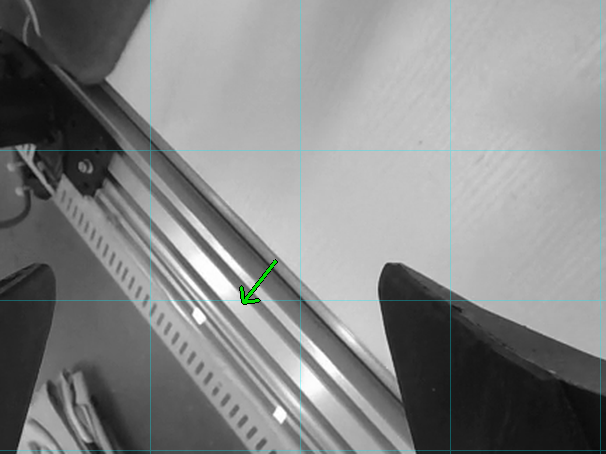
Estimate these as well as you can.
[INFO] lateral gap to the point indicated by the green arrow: right by 0.015 meters
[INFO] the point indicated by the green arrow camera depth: 0.407 meters
